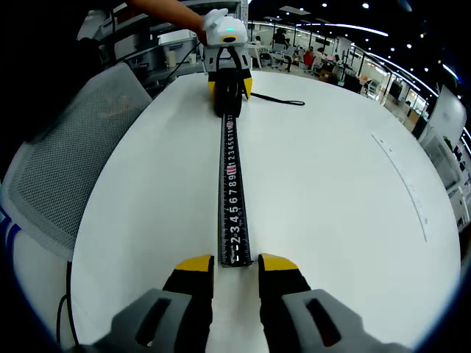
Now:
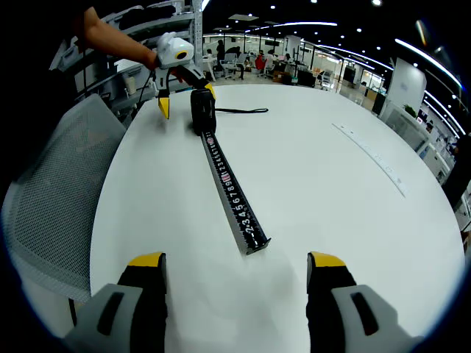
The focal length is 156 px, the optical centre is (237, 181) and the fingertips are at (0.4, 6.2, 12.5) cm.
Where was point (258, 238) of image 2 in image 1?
[241, 254]
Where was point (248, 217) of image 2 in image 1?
[239, 224]
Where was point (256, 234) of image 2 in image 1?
[241, 248]
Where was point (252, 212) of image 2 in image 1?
[245, 220]
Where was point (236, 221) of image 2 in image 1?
[223, 226]
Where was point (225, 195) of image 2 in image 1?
[223, 191]
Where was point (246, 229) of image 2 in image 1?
[231, 239]
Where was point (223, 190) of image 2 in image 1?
[223, 184]
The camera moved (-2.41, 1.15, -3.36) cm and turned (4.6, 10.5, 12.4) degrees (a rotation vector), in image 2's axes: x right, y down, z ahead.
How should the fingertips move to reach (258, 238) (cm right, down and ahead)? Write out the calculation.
In image 1: (241, 254)
Lens distortion: small
Without the rotation = (241, 254) rotated by (-4.6, -10.5, -12.4) degrees = (230, 270)
Disparity in y = 270 − 238 = 32 px
Pixels from centre = 270 − 181 = 89 px
Depth = (focal length × move down − pixels from centre × move ahead) / disparity = (156 × 1.15 − 89 × (-3.36)) / 32 = (179.4 − (-299.04)) / 32 = 478.44 / 32 = 15.0 cm
Right of the camera ≈ 2.1 cm
Down from the camera ≈ 5.7 cm
From the fingertips = (right, down, depth) − fingertips = (2.1, 5.7, 15.0) − (0.4, 6.2, 12.5) = (1.7, -0.5, 2.5) cm
Between the fingers? no
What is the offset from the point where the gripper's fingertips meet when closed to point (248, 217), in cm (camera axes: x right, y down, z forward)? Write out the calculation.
In image 1: (239, 224)
Lens distortion: small
Without the rotation = (239, 224) rotated by (-4.6, -10.5, -12.4) degrees = (221, 240)
Disparity in x = 221 − 248 = -27 px
Pixels from centre = 221 − 237 = -16 px
Depth = (focal length × move right − pixels from centre × move ahead) / disparity = (156 × (-2.41) − (-16) × (-3.36)) / (-27) = (-375.96 − 53.76) / (-27) = -429.72 / (-27) = 15.9 cm
Right of the camera = (x − centre x) × depth / focal length = (248 − 237) × 15.9 / 156 = 1.1 cm
Down from the camera = (y − centre y) × depth / focal length = (217 − 181) × 15.9 / 156 = 3.7 cm
From the fingertips = (right, down, depth) − fingertips = (1.1, 3.7, 15.9) − (0.4, 6.2, 12.5) = (0.7, -2.5, 3.4) cm
Between the fingers? no
